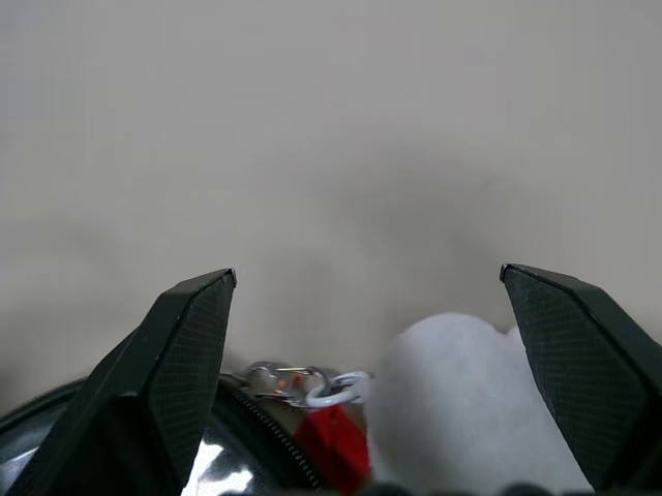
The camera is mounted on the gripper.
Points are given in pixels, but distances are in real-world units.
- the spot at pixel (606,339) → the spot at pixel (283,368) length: 11.0 cm.
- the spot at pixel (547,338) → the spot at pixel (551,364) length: 0.5 cm.
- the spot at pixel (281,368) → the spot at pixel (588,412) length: 10.4 cm.
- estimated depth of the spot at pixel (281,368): 15.2 cm.
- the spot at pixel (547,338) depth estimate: 8.3 cm.
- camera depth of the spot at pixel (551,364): 8.2 cm.
